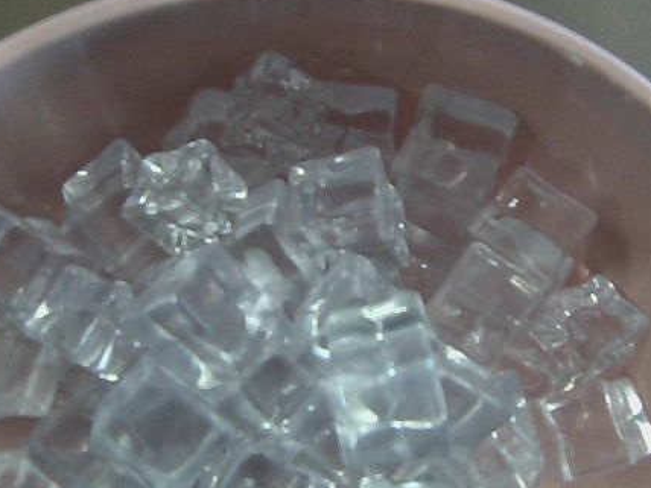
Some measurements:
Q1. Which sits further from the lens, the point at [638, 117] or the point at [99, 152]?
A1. point at [99, 152]

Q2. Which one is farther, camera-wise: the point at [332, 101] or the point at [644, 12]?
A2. point at [644, 12]

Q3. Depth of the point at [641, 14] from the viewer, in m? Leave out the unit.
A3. 0.205

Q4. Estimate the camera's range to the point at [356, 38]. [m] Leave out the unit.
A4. 0.138

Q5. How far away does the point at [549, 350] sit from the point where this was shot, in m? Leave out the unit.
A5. 0.175

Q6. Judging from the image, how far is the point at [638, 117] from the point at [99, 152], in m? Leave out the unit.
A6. 0.121

